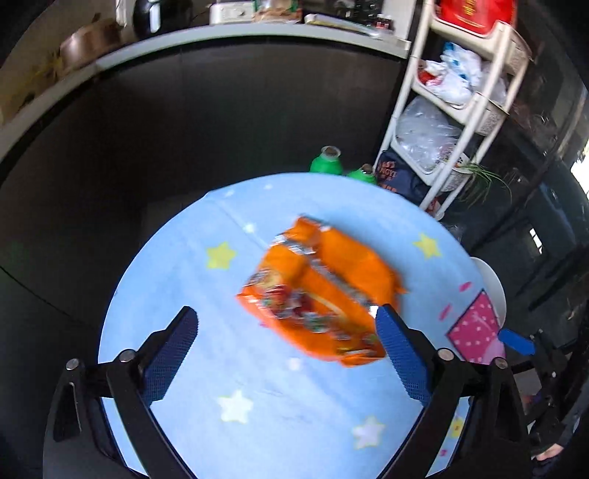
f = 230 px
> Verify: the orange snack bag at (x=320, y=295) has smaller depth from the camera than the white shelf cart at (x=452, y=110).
Yes
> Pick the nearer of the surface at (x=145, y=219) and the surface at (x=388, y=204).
The surface at (x=388, y=204)
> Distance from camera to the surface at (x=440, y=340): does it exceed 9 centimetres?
Yes
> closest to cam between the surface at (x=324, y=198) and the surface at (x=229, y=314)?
The surface at (x=229, y=314)
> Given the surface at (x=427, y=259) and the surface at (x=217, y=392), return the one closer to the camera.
The surface at (x=217, y=392)
